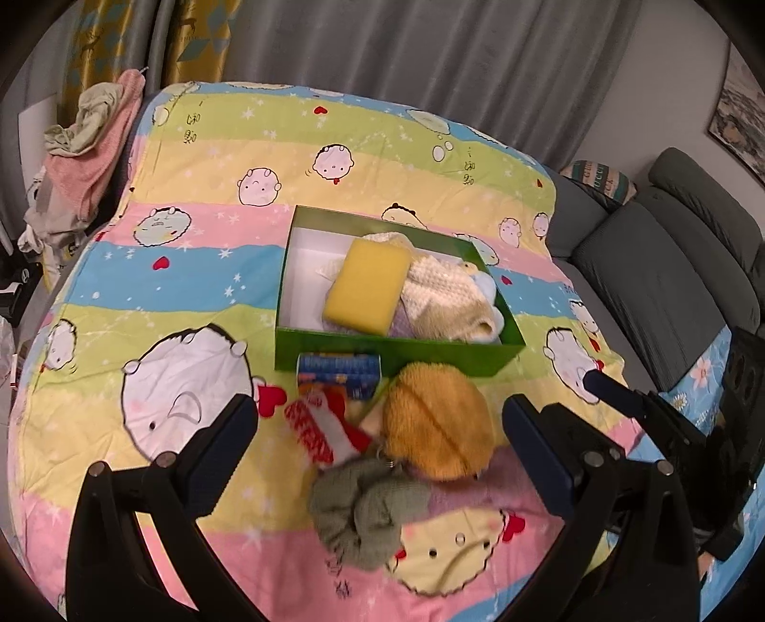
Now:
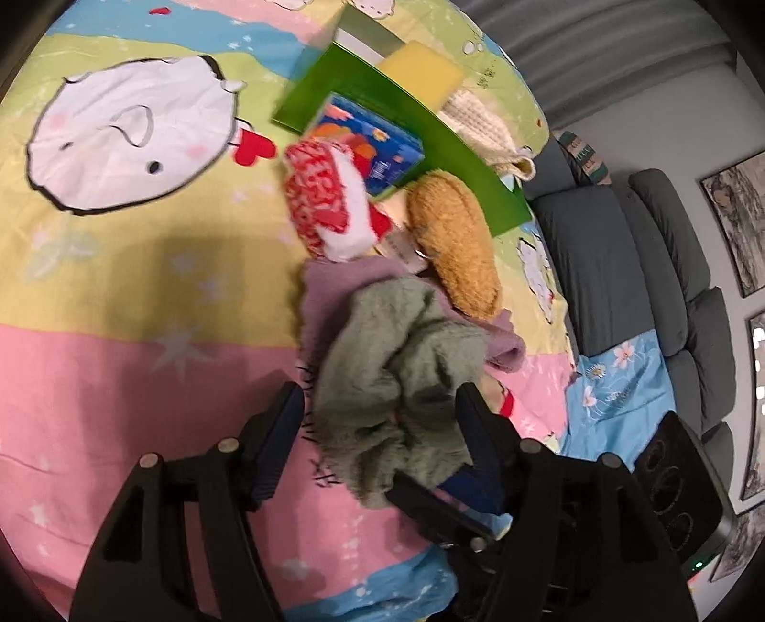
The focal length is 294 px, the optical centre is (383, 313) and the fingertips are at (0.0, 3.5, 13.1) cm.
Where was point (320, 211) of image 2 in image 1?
[314, 453]
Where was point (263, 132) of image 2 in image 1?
[273, 381]
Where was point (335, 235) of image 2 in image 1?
[328, 465]
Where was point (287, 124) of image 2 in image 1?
[286, 370]
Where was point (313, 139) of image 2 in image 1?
[297, 399]
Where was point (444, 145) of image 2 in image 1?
[403, 347]
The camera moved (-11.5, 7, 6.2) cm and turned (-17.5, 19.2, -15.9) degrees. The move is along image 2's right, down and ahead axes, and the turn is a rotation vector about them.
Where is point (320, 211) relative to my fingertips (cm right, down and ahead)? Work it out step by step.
Same point in image 1: (314, 453)
Lens distortion: too large to triangulate
Depth ≈ 13.7 cm
Right of the camera ≈ -3.1 cm
Down from the camera ≈ -5.0 cm
Offset = (right, down, depth) - fingertips = (-3.1, -5.0, 13.7) - (0.0, 3.5, 13.1) = (-3.1, -8.5, 0.6) cm
Is that point where the fingertips would close? no
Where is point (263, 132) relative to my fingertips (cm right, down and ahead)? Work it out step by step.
Same point in image 1: (273, 381)
Lens distortion: too large to triangulate
Depth ≈ 15.9 cm
Right of the camera ≈ -8.1 cm
Down from the camera ≈ -12.2 cm
Offset = (right, down, depth) - fingertips = (-8.1, -12.2, 15.9) - (0.0, 3.5, 13.1) = (-8.1, -15.7, 2.8) cm
Is that point where the fingertips would close? no
